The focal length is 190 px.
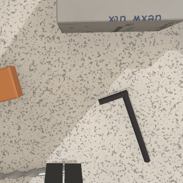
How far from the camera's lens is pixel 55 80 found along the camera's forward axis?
198mm

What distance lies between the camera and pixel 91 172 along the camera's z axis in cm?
21.6

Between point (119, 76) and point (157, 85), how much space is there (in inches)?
1.56

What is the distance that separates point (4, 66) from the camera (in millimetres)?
192

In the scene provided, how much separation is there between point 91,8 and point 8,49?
0.101 meters

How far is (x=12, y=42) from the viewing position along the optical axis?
0.189m

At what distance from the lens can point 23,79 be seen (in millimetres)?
196

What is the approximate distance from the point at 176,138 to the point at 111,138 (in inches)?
2.62

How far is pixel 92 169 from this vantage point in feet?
0.707

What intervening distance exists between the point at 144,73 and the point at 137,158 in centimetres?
9.1

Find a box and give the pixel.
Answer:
[119, 15]

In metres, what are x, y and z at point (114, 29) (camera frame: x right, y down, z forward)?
(0.020, -0.057, 0.182)

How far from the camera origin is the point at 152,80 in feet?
0.673

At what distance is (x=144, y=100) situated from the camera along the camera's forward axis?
20.8 centimetres

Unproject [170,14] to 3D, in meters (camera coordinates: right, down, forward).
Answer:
(0.055, -0.054, 0.145)

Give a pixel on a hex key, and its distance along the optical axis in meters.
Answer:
[132, 118], 0.204 meters
